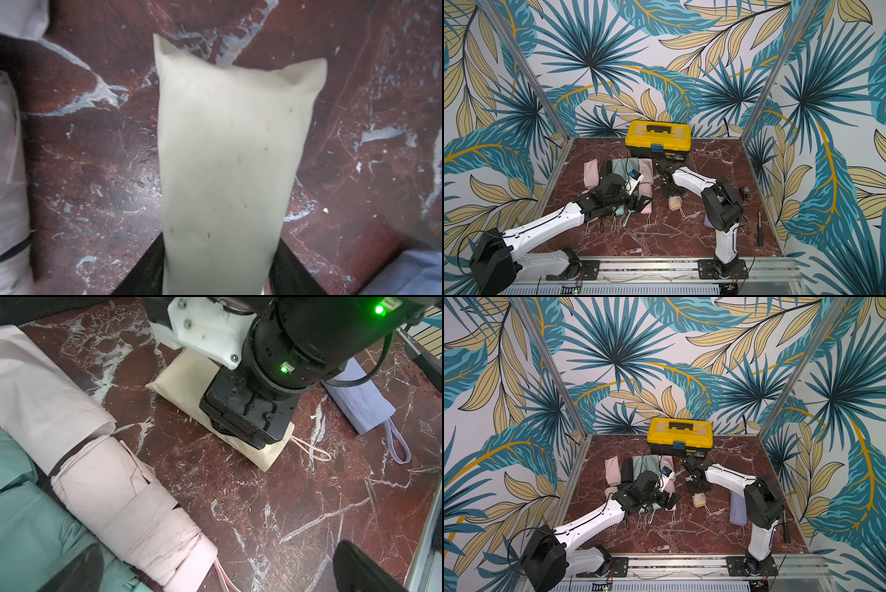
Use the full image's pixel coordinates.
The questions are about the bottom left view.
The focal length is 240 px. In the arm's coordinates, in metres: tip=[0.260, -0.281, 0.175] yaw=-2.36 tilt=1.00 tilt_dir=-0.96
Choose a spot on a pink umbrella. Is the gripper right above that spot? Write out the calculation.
Pink umbrella: at (131, 510)
Spot straight below the gripper: (181, 553)
Offset right in the image ≈ -0.046 m
Offset up in the image ≈ 0.030 m
Image right, in the arm's axes = (cos(yaw), sin(yaw)) = (cos(-2.36), sin(-2.36)) = (-0.710, -0.704)
Image up, in the arm's axes = (-sin(yaw), cos(yaw)) = (0.704, -0.710)
Move = offset right * image right + offset up * image up = -0.046 * (-0.710, -0.704) + 0.030 * (0.704, -0.710) = (0.054, 0.011) m
New position = tip + move = (0.260, -0.281) + (0.054, 0.011) = (0.314, -0.270) m
Length of the move = sqrt(0.054^2 + 0.011^2) = 0.055 m
Lined up (within 0.02 m)? 0.055 >= 0.02, so no
